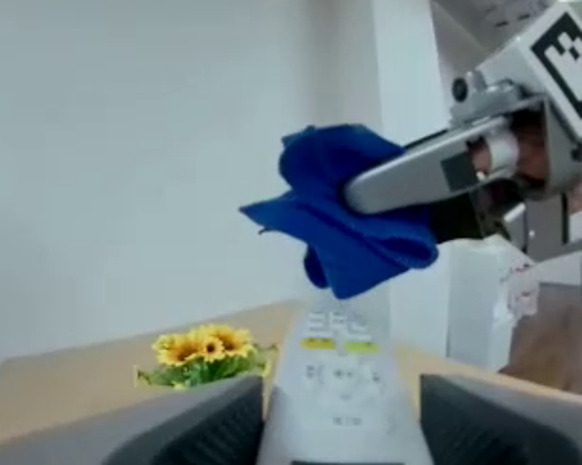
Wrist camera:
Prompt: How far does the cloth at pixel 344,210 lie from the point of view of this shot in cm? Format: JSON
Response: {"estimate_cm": 16.0}

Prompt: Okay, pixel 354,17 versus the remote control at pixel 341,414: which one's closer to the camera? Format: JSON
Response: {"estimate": "remote control at pixel 341,414"}

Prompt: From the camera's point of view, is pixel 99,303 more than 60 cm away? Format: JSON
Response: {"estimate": true}

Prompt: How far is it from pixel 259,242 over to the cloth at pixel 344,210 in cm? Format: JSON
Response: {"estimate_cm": 88.6}

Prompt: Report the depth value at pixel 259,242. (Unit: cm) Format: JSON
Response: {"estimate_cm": 103.3}

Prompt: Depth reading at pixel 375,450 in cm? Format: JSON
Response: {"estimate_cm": 8.3}

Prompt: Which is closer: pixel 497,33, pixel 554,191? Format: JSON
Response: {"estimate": "pixel 554,191"}

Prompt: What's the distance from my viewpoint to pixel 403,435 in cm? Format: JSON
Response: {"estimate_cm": 8.7}

